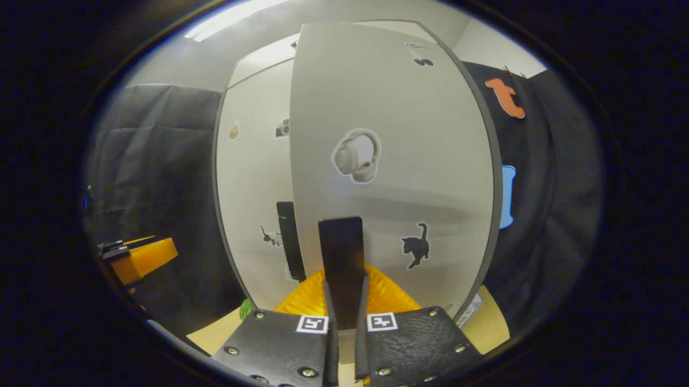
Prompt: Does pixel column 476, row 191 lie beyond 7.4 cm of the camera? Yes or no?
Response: yes

